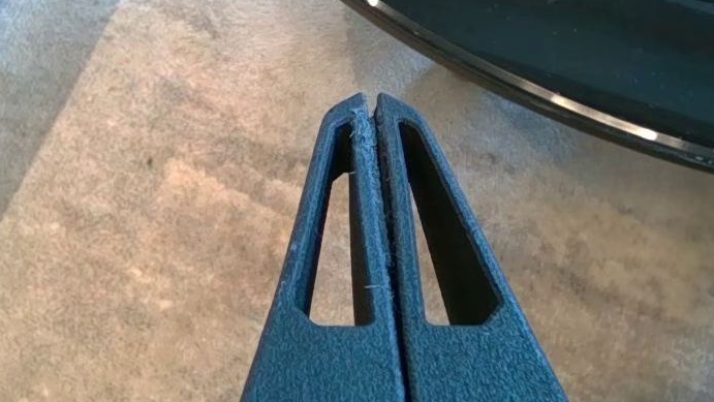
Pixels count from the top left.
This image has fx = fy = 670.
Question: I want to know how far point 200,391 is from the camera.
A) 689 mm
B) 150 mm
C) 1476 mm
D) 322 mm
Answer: A)

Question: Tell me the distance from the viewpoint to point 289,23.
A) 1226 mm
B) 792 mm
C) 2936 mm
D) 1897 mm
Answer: B)

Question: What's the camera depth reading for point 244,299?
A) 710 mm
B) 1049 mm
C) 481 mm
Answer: A)

